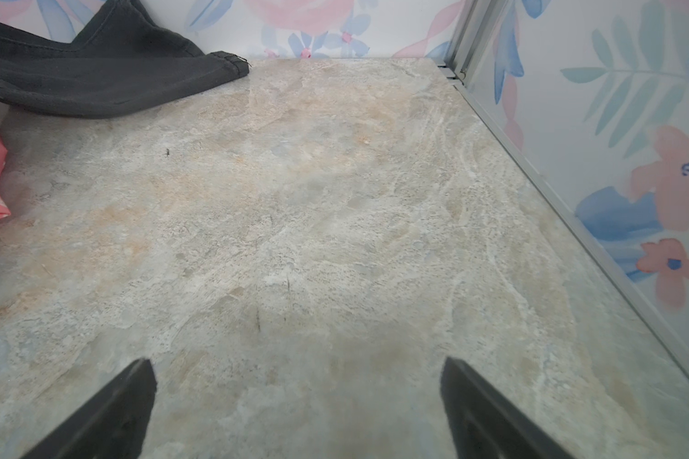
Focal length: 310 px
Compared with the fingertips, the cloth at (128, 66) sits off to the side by 18 centimeters to the left.
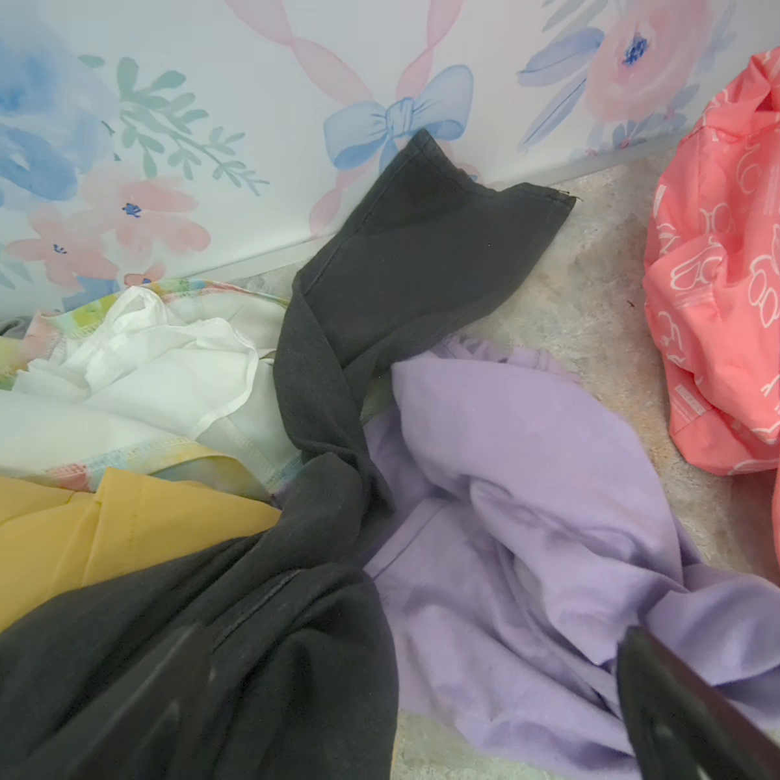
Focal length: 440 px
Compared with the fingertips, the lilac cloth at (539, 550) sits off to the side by 7 centimeters to the right.
